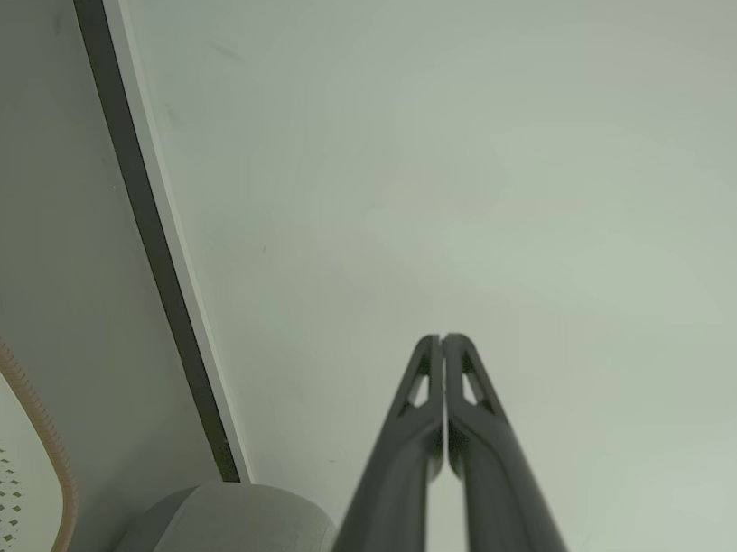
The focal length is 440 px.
Is point <297, 265> more remote from the camera than point <633, 39>? Reply YES or NO.
YES
If you stretched a string from point <633, 39> straight to point <297, 265>, how long would it be (inches)?
22.6 in
Give me the range from the camera to point <449, 78>. In inches, please.
23.3 in
